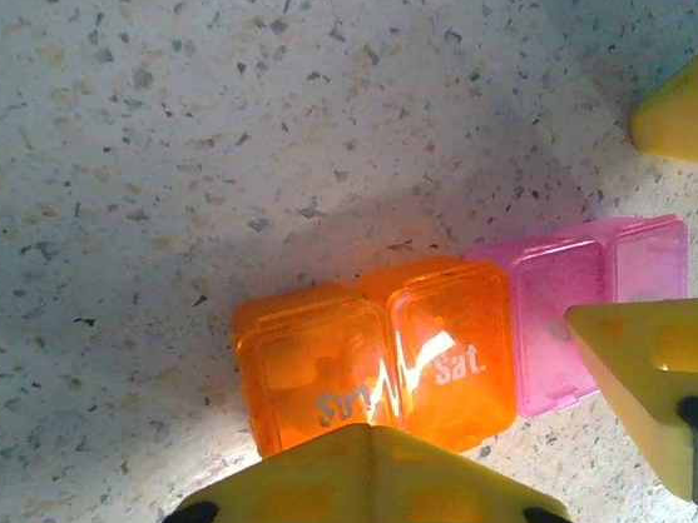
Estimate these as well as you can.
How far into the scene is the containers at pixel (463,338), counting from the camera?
~10.1 cm.
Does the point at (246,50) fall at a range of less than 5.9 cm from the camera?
Nope.
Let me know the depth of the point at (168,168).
~9.7 cm.
